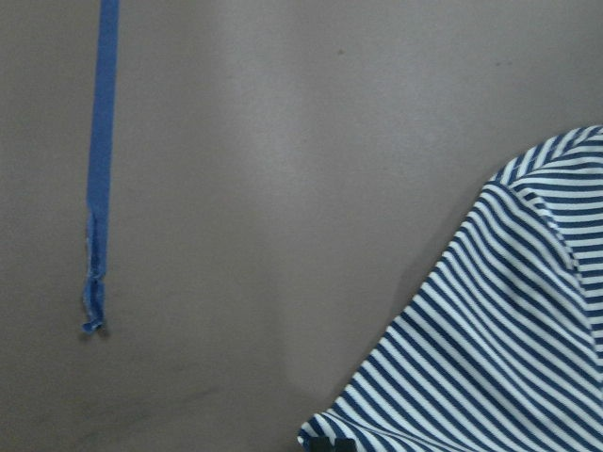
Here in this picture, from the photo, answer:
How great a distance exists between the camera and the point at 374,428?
179 mm

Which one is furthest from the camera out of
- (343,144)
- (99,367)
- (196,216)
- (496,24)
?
(496,24)

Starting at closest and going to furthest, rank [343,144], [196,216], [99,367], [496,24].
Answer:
[99,367] < [196,216] < [343,144] < [496,24]

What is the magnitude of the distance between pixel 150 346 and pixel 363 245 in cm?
10.4

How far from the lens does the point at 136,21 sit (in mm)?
232

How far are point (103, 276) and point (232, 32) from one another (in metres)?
0.14

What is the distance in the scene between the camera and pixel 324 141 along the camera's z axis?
0.22 metres

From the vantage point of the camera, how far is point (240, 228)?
204 millimetres

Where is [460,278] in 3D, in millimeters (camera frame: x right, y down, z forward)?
(73, 23, 201)

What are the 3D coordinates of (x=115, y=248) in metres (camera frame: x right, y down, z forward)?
(-0.083, 0.009, 0.194)

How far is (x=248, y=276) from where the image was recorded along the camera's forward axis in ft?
0.65

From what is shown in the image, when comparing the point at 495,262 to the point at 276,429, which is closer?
the point at 276,429

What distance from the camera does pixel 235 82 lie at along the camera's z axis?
0.23m

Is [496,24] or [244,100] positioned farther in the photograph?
[496,24]

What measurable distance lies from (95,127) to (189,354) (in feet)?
0.39

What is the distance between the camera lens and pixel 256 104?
224mm

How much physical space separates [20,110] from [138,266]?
98mm

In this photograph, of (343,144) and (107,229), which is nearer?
(107,229)

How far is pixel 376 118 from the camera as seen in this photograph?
0.755ft

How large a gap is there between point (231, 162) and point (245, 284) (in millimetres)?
61

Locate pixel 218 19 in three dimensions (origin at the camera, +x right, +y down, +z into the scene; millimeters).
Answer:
(-45, -114, 238)

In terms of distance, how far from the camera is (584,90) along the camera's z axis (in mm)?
251

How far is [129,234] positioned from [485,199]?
169 millimetres
